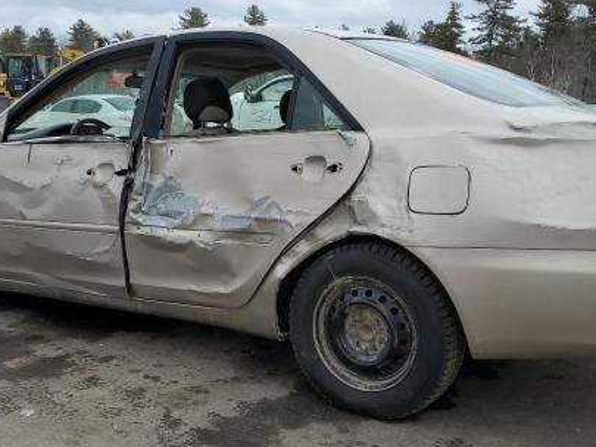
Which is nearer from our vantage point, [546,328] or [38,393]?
[546,328]

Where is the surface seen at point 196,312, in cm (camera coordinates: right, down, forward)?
(-47, 41, 338)

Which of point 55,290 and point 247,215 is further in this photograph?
point 55,290

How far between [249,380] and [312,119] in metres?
1.26

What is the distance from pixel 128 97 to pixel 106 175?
17.0 inches

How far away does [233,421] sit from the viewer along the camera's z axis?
118 inches

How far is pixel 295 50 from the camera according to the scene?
3.16 metres

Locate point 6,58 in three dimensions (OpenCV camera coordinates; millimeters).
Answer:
(-12529, -7113, 31580)

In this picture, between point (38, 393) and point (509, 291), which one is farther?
point (38, 393)

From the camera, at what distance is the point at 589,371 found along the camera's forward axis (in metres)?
3.57

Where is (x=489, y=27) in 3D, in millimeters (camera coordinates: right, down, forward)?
(12778, -13130, 49606)

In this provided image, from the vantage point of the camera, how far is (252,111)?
3.36m

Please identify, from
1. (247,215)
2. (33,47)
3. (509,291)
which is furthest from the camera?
(33,47)

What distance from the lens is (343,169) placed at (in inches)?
113

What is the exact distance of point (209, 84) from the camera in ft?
11.2

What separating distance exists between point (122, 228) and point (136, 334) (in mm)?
847

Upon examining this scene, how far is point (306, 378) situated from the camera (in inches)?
122

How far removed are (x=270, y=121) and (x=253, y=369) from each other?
1.21 m

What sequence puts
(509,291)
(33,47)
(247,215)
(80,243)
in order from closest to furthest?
(509,291)
(247,215)
(80,243)
(33,47)

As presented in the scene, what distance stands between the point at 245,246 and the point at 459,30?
165 ft

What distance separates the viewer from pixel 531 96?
3253 millimetres

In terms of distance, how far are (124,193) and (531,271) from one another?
1901 millimetres

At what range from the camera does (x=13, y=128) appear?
4076 millimetres
